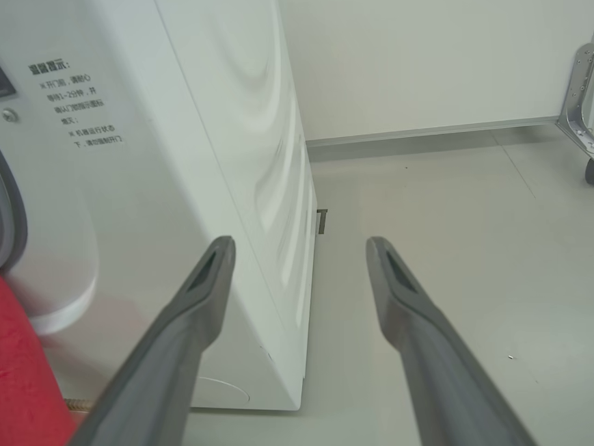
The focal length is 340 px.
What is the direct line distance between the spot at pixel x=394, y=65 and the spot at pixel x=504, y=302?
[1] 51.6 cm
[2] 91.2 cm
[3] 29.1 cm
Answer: [1]
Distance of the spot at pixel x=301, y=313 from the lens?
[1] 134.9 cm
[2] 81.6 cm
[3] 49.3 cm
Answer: [3]
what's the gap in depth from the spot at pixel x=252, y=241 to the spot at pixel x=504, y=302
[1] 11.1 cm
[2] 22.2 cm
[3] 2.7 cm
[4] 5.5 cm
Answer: [2]
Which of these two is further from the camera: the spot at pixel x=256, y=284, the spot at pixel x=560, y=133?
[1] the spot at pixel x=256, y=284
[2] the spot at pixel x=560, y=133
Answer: [2]
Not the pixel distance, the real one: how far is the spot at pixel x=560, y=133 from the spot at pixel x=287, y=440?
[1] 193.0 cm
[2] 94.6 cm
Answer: [2]
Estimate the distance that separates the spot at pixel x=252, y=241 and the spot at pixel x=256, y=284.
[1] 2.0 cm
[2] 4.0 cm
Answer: [2]
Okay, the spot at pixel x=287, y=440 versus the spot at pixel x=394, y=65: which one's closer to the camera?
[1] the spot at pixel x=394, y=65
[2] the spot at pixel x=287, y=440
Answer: [2]
